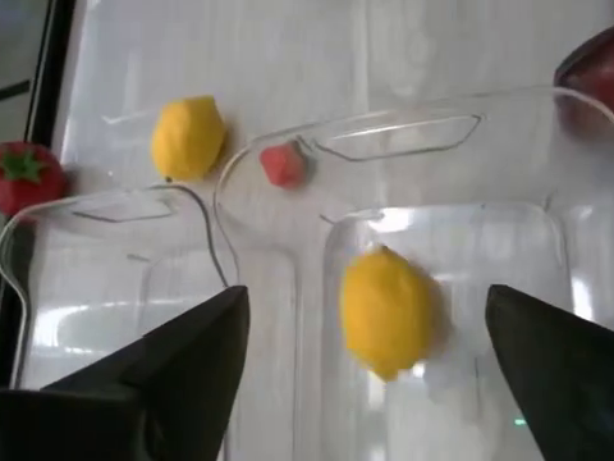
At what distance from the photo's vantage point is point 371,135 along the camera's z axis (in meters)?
0.29

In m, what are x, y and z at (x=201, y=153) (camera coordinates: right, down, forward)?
(-0.079, -0.058, 0.317)

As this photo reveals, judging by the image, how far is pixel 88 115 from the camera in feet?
1.44

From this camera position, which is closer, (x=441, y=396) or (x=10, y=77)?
(x=441, y=396)

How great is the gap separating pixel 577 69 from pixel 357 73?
15.0 cm

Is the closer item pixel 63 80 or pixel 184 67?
pixel 184 67

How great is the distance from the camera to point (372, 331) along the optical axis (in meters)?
0.21

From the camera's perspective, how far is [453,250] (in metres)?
0.25

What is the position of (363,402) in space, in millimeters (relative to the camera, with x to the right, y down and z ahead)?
(36, 108, 256)

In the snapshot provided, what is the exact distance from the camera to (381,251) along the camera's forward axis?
23.0 cm

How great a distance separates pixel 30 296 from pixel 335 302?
323 mm

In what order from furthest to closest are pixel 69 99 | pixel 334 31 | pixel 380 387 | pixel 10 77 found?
pixel 10 77
pixel 69 99
pixel 334 31
pixel 380 387

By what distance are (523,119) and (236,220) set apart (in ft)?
0.70

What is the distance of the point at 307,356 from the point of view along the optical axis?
0.917 ft

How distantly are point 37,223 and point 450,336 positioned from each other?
16.22 inches

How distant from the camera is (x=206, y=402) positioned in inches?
3.16

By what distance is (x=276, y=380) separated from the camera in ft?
0.94
